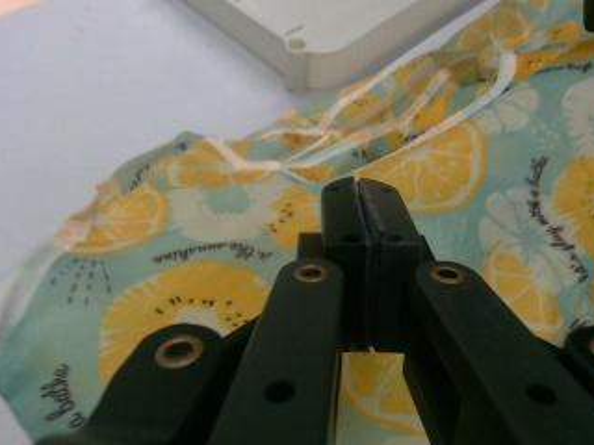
Q: Please tell me the depth of the spot at <296, 102> as seen from the camera. I need it in centimetres. Just the number.
A: 30.1
Q: the camera and the spot at <563, 245> less than 20cm apart?
A: yes
Q: Quick one: depth of the spot at <552, 253> in centimetres? Just the number.
A: 11.5
Q: I need to know which is nearer the camera, the spot at <381, 203> or the spot at <416, 351>.
A: spot at <416, 351>
Q: Report the depth value at the spot at <320, 243>. I need it in centimetres. Just the number.
A: 9.5
Q: Estimate the true distance between the spot at <552, 253> and the spot at <381, 203>. I need it in centimetres. Just the number.
A: 5.9
